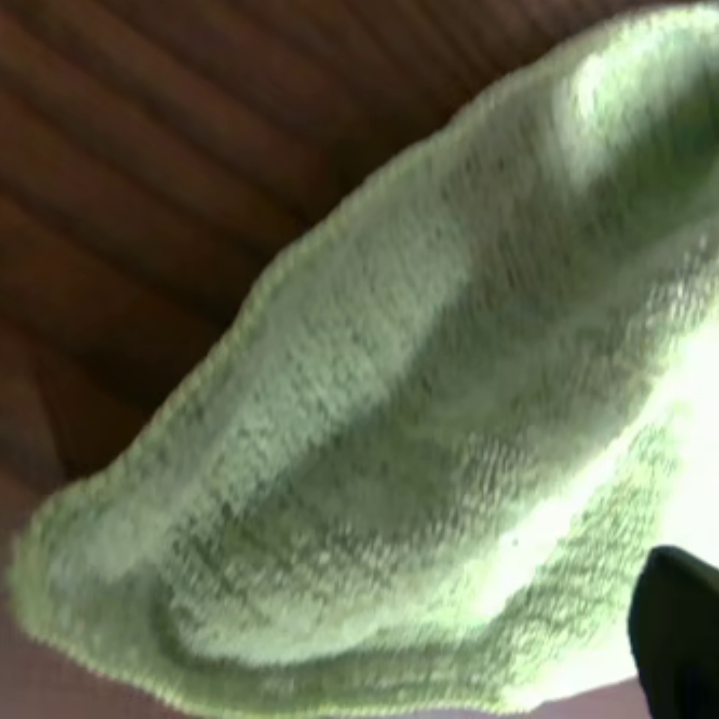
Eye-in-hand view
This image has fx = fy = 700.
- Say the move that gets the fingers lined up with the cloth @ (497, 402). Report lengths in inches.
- Slide 1.5 inches right and 0.1 inches up.
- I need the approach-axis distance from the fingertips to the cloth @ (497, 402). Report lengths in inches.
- Around 1.6 inches to go.
